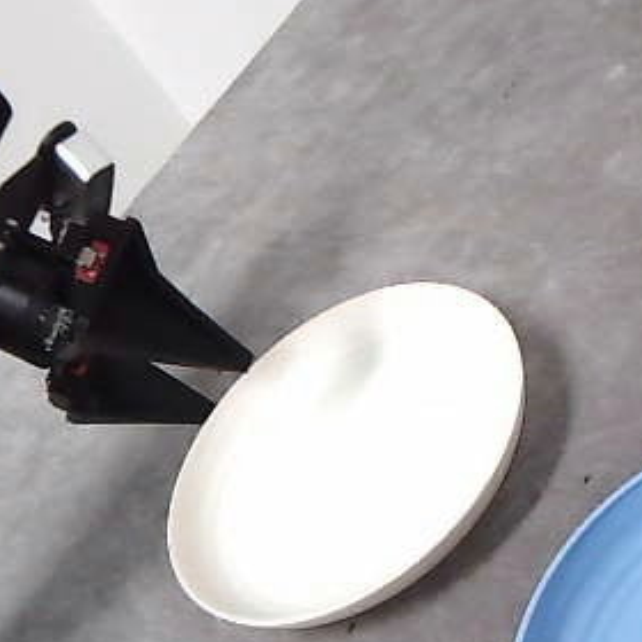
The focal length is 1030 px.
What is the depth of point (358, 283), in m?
0.61
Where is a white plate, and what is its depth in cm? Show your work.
Pixel: (349, 459)
Edge pixels: (201, 607), (496, 312)
Size in the image = √((496 − 201)² + (607 − 312)²) = 417 px
True size ≈ 19.3 cm
Depth = focal length × true size ÷ size in the image = 1030 × 19.3 ÷ 417 = 47.7 cm
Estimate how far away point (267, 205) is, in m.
0.72
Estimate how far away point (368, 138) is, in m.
0.69
